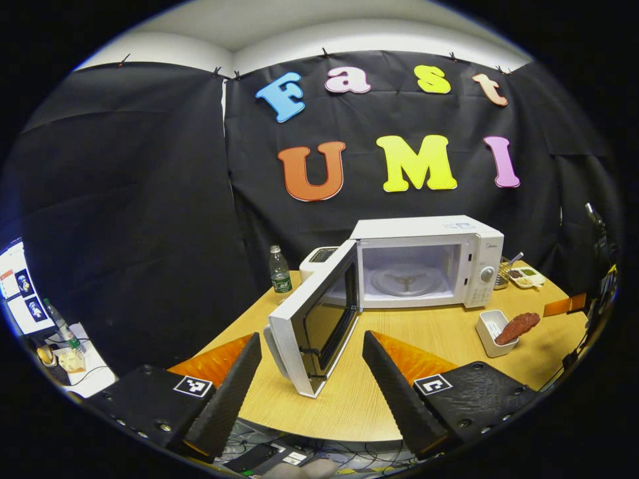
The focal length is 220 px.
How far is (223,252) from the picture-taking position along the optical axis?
2.899 feet

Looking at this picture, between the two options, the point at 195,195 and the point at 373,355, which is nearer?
the point at 373,355

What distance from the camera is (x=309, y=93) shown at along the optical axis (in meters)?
0.80

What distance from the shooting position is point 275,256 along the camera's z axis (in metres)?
0.60

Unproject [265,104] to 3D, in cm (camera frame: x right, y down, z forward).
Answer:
(-26.5, -77.3, 84.4)

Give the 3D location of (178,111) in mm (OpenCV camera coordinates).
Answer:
(-641, -674, 638)

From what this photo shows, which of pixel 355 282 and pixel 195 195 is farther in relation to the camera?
pixel 195 195

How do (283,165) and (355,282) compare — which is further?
(283,165)

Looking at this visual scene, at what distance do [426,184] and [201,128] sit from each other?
3.487 feet

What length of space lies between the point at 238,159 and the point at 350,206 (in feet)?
1.89

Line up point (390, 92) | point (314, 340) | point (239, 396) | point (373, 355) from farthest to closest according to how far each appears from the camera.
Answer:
1. point (390, 92)
2. point (314, 340)
3. point (373, 355)
4. point (239, 396)

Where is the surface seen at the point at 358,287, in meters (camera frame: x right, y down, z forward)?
(0.099, 0.137, 0.522)

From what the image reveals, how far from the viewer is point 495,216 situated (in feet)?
2.46

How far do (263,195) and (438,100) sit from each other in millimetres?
1027

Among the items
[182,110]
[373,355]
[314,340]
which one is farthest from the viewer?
[182,110]

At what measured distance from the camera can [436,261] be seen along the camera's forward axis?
2.032ft

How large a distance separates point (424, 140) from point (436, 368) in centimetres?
99.7

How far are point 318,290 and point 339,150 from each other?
30.32 inches

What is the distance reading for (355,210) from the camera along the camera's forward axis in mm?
902

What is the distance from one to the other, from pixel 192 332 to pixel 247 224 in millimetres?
652

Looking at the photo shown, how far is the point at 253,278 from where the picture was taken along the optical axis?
996 millimetres

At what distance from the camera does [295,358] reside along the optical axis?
9.32 inches

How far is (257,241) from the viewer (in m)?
0.98
